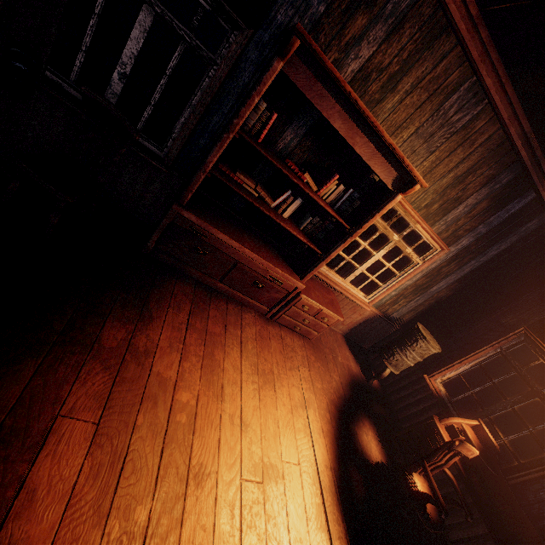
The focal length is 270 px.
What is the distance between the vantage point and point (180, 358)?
8.72 ft

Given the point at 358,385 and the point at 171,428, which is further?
the point at 358,385

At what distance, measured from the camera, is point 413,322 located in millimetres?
5457

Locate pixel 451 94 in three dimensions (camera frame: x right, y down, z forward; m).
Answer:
(2.00, -1.99, 3.05)

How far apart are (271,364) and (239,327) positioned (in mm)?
621

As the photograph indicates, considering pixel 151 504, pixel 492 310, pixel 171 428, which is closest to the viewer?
pixel 151 504

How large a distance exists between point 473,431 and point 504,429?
20.7ft

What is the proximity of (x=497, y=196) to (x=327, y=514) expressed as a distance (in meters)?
4.55

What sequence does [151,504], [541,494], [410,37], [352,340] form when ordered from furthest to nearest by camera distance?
[352,340]
[541,494]
[410,37]
[151,504]

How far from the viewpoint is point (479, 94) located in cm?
307

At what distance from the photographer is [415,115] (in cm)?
315

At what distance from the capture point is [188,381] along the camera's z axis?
2.57m

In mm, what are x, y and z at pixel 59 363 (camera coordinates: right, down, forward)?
(-1539, 654, 1966)

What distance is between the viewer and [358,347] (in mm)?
5727

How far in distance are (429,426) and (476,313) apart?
2125 millimetres

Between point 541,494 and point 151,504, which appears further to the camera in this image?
point 541,494

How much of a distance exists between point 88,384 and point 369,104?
3777 millimetres

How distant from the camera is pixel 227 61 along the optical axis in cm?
263

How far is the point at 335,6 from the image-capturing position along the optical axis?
2516 mm

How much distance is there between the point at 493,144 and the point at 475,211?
3.15ft

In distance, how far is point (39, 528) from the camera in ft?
4.67

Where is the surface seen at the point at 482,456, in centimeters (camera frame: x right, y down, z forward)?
(269, 235, 349)

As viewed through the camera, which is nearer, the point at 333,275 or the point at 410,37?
the point at 410,37
